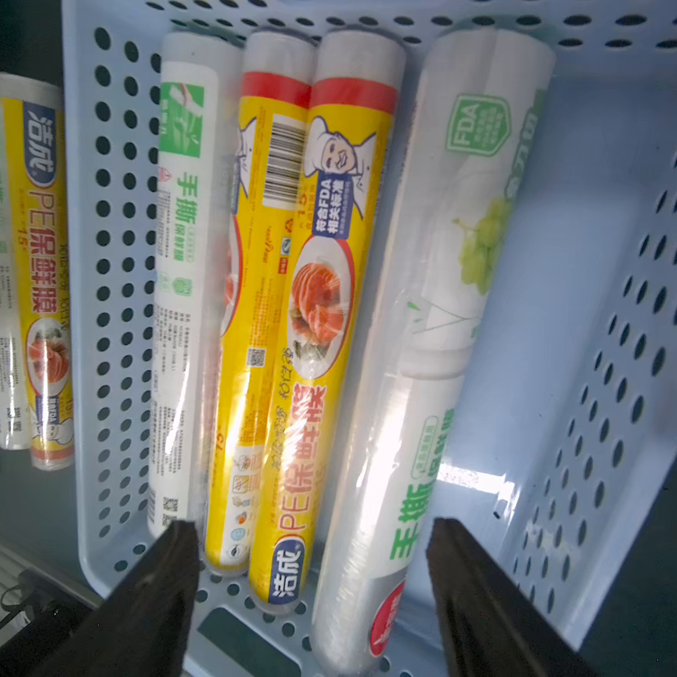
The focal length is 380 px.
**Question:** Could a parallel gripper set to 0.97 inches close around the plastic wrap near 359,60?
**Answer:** no

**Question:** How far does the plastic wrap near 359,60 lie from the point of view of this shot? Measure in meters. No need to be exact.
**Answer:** It's roughly 0.15 meters from the lens.

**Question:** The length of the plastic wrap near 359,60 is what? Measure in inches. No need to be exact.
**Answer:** Around 11 inches long.

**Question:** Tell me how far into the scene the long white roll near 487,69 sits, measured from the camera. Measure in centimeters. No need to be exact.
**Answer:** About 13 centimeters from the camera.

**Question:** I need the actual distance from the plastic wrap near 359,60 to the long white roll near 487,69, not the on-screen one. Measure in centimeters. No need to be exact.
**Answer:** 5 centimeters or so.

